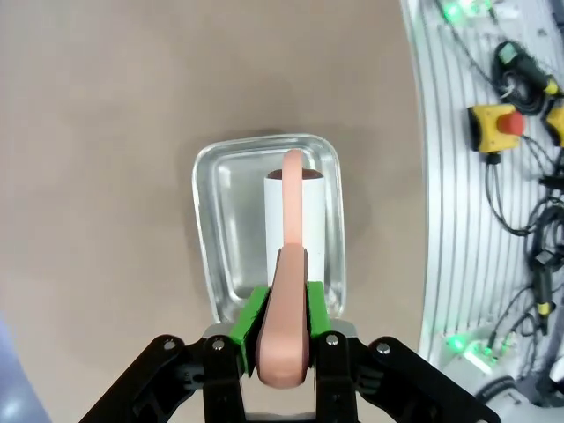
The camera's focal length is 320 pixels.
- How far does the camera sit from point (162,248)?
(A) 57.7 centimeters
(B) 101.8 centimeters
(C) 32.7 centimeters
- C
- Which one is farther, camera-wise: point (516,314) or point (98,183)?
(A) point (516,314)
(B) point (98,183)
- A
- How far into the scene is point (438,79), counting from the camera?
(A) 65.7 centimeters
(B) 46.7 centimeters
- B
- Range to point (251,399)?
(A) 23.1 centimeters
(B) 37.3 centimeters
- B
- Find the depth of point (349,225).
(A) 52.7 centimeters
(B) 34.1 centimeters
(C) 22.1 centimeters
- B
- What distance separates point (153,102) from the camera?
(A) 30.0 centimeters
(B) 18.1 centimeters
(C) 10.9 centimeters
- A
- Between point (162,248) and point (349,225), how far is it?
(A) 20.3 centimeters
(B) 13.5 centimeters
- A
